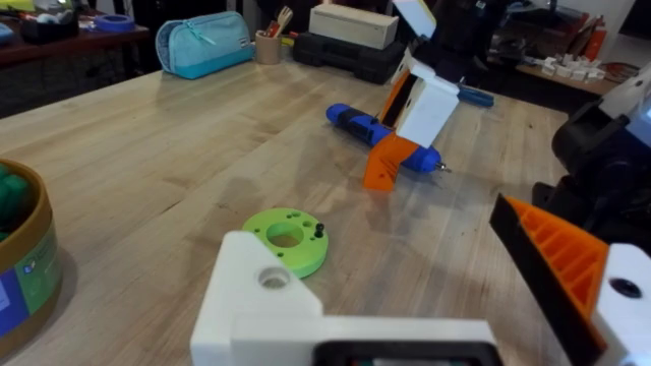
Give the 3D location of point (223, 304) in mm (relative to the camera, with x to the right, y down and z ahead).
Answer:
(-26, 31, 98)

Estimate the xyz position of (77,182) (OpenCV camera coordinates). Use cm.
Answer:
(-28.6, -0.5, 43.3)

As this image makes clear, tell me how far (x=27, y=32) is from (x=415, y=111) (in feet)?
4.444

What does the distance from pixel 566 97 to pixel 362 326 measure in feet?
4.856

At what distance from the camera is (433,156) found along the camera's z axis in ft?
1.693

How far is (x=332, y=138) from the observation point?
59.5cm

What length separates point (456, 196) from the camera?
19.95 inches

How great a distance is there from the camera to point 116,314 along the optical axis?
11.98 inches

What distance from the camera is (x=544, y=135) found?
0.716 meters

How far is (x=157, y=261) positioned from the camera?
353 millimetres

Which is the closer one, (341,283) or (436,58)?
(436,58)

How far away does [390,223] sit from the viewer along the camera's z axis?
44.2 cm

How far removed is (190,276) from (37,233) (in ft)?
0.414

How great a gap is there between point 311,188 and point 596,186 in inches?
12.18

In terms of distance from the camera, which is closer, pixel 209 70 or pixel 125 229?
pixel 125 229

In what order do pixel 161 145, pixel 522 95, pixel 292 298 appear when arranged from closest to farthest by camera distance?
pixel 292 298 < pixel 161 145 < pixel 522 95

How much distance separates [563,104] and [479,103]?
0.606 metres

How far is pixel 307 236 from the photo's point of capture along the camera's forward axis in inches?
14.74

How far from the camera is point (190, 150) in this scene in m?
0.516

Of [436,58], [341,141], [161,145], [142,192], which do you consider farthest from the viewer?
[341,141]

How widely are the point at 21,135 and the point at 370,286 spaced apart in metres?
0.498

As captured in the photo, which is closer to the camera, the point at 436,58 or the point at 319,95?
the point at 436,58

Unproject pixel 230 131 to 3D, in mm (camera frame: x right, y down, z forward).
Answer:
(-143, -86, 575)
